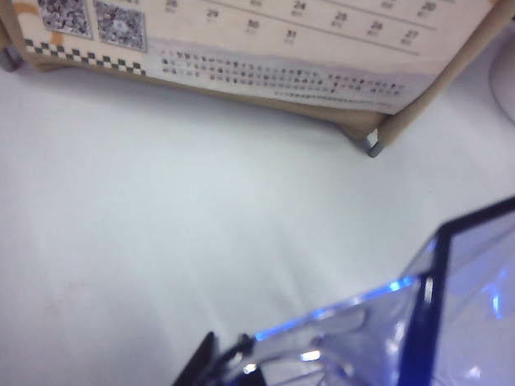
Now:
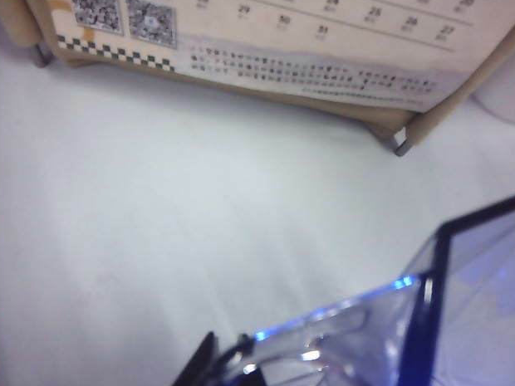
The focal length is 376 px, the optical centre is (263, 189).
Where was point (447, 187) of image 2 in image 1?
[418, 186]
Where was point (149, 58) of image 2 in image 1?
[119, 62]
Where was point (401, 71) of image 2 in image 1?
[369, 75]
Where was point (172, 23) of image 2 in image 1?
[141, 27]
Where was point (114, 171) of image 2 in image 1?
[85, 176]
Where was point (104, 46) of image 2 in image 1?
[73, 50]
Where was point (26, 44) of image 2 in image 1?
out of view
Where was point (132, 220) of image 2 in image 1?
[105, 225]
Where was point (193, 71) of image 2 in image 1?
[164, 75]
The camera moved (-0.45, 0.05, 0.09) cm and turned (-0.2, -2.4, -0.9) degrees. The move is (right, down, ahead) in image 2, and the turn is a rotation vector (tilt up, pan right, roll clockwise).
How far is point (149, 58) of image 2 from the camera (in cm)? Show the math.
Match in image 1: (119, 62)
Lens distortion: small
Without the rotation = (119, 62) rotated by (0.2, 2.4, 0.9) degrees = (139, 60)
Disparity in x = 139 − 149 = -10 px
Pixels from centre = 139 − 263 = -124 px
Depth = (focal length × move right − pixels from centre × move ahead) / disparity = (376 × (-0.45) − (-124) × 0.09) / (-10) = (-169.2 − (-11.16)) / (-10) = -158.04 / (-10) = 15.8 cm
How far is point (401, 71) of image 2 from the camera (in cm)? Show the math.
Match in image 1: (369, 75)
Lens distortion: small
Without the rotation = (369, 75) rotated by (0.2, 2.4, 0.9) degrees = (388, 74)
Disparity in x = 388 − 401 = -13 px
Pixels from centre = 388 − 263 = 125 px
Depth = (focal length × move right − pixels from centre × move ahead) / disparity = (376 × (-0.45) − 125 × 0.09) / (-13) = (-169.2 − 11.25) / (-13) = -180.45 / (-13) = 13.9 cm
